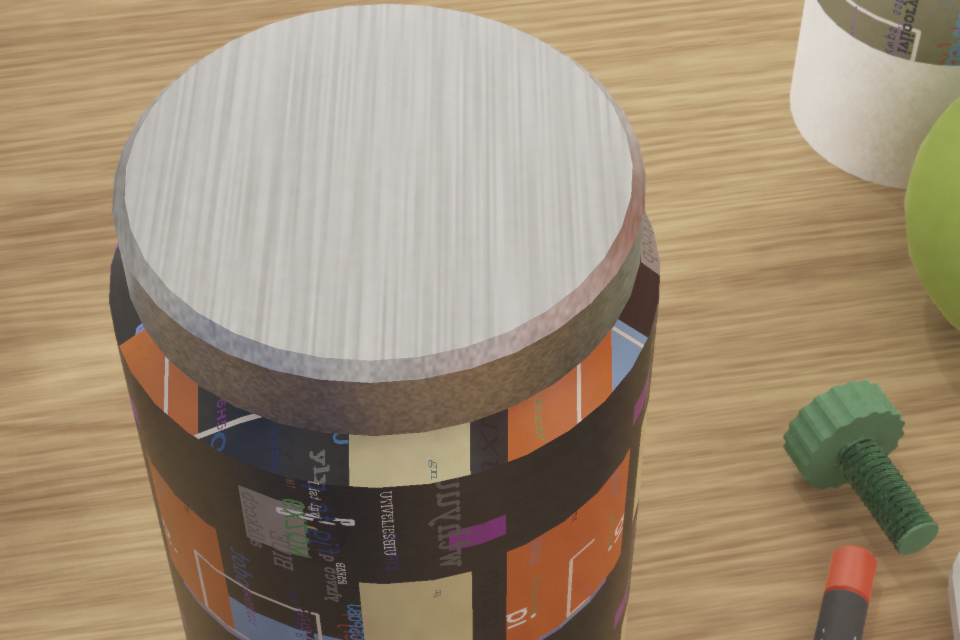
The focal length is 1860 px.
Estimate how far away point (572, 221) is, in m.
0.250
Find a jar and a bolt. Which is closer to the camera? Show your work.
Jar: at (389, 332), depth ≈ 23.7 cm
Bolt: at (858, 456), depth ≈ 38.1 cm
Compare the depths: 23.7 < 38.1
Closer to the camera: jar
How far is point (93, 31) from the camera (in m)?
0.494
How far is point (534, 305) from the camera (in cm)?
24.0
